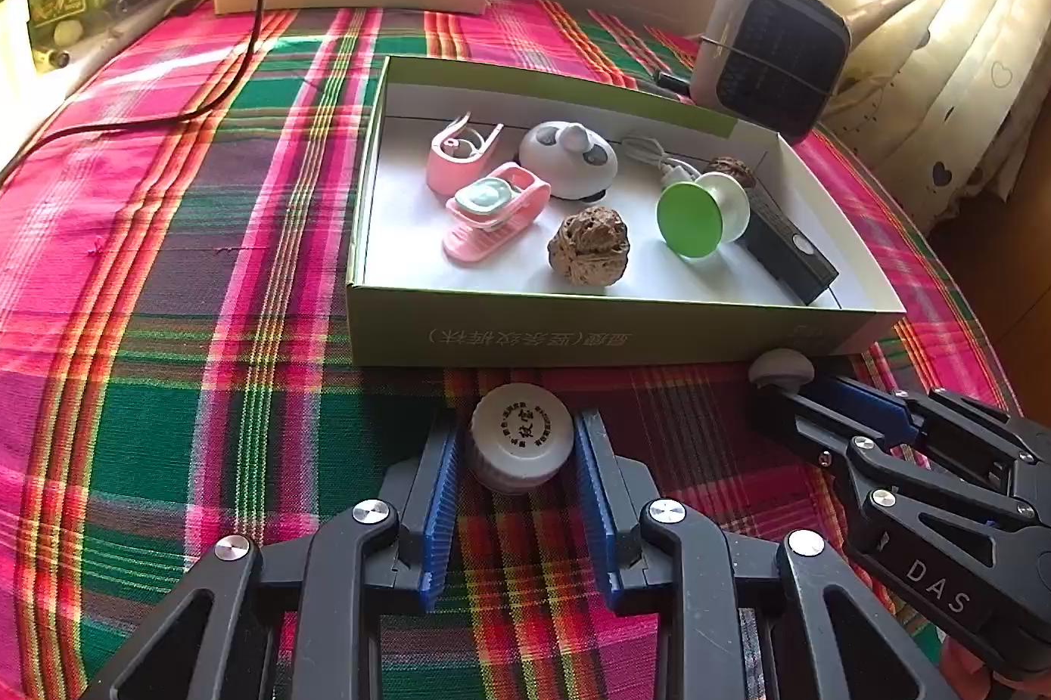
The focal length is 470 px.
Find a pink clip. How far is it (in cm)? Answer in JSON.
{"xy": [492, 218], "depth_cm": 15.3}
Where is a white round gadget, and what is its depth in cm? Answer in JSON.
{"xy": [521, 426], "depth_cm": 11.4}
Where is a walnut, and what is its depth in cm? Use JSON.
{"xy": [589, 249], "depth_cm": 15.0}
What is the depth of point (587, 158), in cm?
19.5
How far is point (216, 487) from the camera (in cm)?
9.9
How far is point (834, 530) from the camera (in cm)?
13.0
